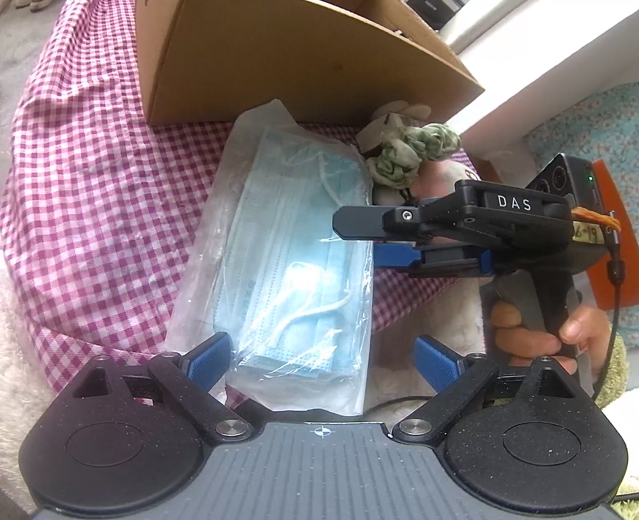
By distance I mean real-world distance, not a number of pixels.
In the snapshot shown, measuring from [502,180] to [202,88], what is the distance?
1.51m

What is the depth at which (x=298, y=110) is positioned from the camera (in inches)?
11.18

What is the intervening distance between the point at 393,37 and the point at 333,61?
62mm

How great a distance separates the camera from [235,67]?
20.2 cm

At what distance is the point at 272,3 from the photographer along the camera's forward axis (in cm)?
15.5

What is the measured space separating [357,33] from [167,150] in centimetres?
18.4

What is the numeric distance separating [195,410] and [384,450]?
0.142 ft

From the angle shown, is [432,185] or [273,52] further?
[432,185]

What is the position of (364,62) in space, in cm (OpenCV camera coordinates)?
(4.2, -18.6, 24.9)

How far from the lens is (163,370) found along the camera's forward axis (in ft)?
0.27

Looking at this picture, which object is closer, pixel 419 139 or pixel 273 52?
pixel 273 52

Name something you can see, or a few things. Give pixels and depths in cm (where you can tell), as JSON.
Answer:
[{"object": "open cardboard box", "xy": [290, 62], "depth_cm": 22.1}, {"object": "crumpled green cloth", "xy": [410, 154], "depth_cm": 25.4}, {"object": "fluffy white blanket", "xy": [8, 344]}, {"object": "red-and-white checked cloth", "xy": [95, 166]}]

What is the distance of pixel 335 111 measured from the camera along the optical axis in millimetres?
308

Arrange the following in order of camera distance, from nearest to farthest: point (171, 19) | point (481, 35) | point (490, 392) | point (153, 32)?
point (490, 392) < point (171, 19) < point (153, 32) < point (481, 35)

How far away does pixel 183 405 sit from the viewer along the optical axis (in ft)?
0.21

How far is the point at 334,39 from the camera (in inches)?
8.29

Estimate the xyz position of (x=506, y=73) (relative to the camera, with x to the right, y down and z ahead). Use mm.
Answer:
(639, -647, 783)

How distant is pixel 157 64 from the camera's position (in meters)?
0.17
